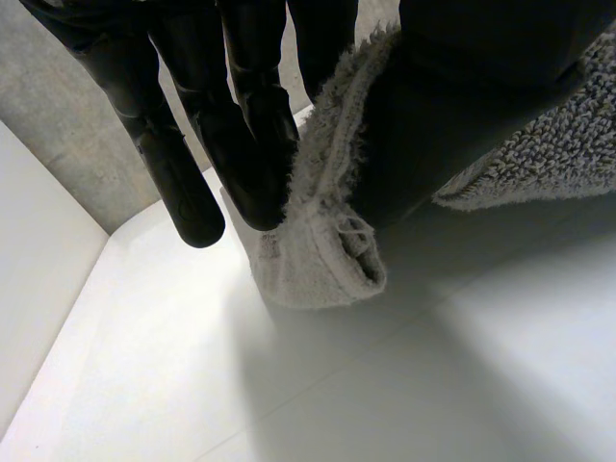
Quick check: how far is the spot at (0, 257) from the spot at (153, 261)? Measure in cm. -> About 15.0 centimeters
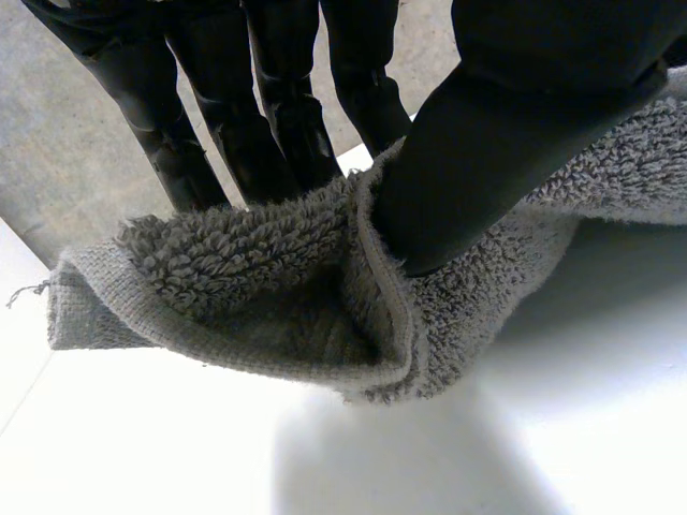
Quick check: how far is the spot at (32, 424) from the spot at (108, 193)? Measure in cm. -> About 37.0 centimeters
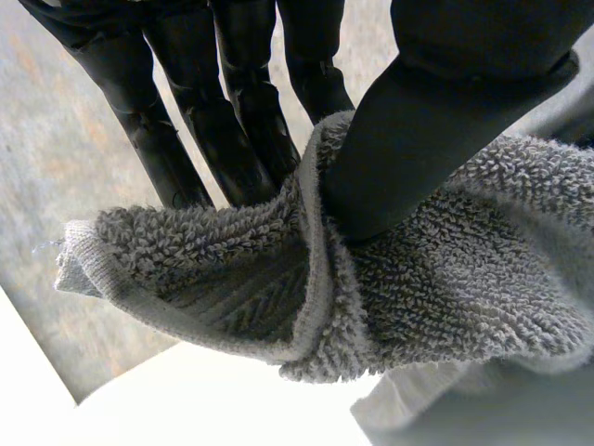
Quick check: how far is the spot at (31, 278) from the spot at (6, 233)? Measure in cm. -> About 9.1 centimeters
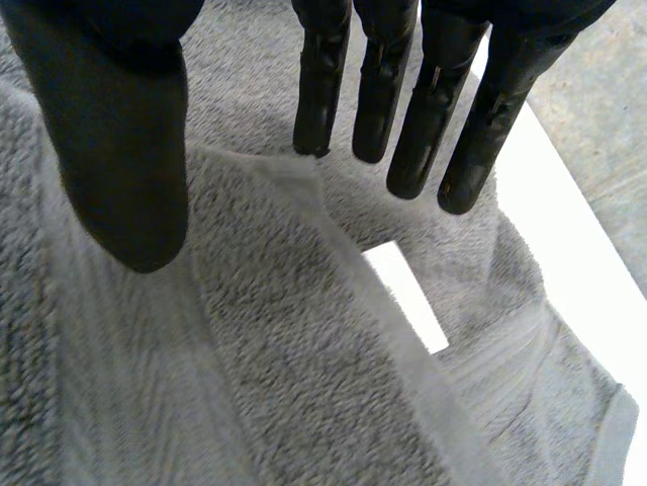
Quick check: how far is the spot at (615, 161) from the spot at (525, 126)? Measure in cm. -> About 11.5 centimeters
